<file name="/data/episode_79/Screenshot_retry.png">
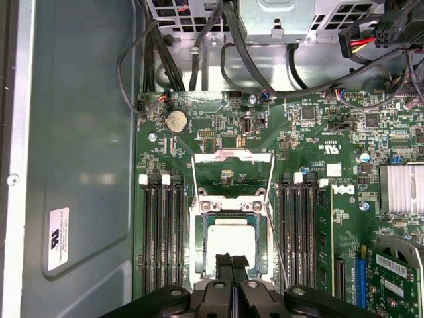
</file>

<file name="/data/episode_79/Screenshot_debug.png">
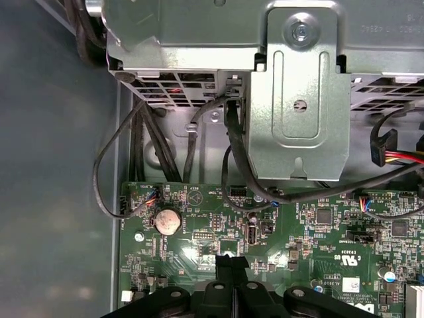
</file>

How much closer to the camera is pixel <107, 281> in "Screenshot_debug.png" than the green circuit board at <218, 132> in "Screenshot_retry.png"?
4.8 cm.
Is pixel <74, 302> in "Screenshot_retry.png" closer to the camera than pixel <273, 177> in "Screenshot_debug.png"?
No.
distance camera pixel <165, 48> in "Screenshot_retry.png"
26.2 cm.
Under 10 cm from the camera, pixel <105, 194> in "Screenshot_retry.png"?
No.
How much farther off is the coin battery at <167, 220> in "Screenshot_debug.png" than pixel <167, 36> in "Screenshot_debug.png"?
7.4 cm.
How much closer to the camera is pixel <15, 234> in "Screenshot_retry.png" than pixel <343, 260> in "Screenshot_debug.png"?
10.5 cm.
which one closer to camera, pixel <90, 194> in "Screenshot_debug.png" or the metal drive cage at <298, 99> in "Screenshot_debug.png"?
The metal drive cage at <298, 99> in "Screenshot_debug.png".
